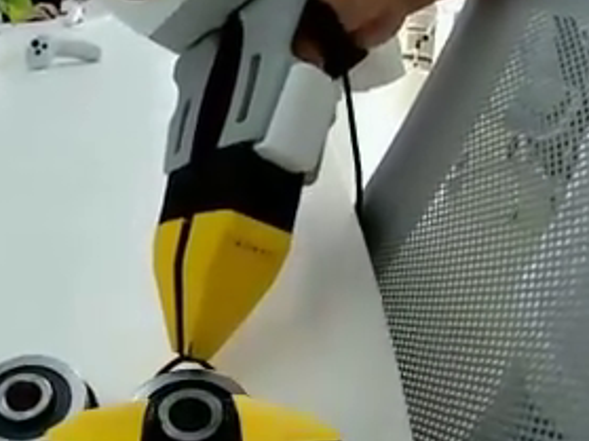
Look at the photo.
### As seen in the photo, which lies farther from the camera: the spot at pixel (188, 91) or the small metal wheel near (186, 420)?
spot at pixel (188, 91)

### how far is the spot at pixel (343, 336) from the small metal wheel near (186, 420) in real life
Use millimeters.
84

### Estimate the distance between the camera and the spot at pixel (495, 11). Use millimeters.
219

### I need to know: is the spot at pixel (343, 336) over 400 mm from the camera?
Nope.

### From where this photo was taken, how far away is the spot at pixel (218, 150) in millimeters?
143

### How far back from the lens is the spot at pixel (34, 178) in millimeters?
279

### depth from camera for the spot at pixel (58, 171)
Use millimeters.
290

